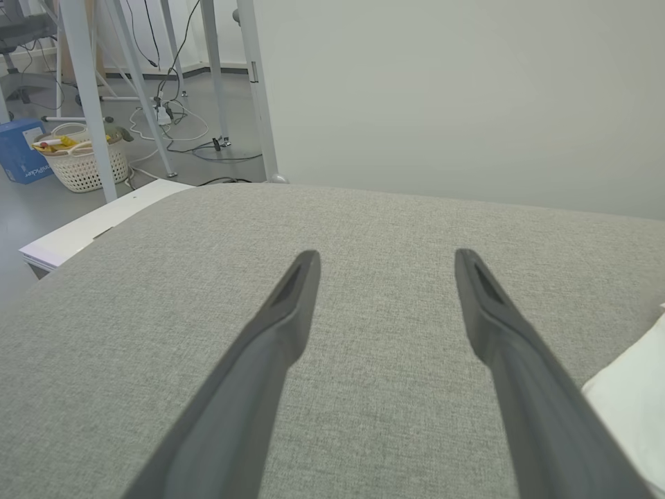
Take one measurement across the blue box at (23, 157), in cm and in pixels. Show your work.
Actual size ≈ 21.6 cm
Edges: (11, 121), (31, 182)
Apparent size = sqrt((31 - 11)^2 + (182 - 121)^2) = 64 px
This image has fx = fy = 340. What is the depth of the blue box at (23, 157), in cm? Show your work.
Depth = focal length * actual size / apparent size = 340 * 21.6 / 64 = 114.8 cm
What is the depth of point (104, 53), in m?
2.425
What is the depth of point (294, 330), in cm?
7.8
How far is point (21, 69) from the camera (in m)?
2.202
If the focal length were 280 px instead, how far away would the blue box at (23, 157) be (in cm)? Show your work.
Depth = focal length * actual size / apparent size = 280 * 21.6 / 64 = 94.5 cm
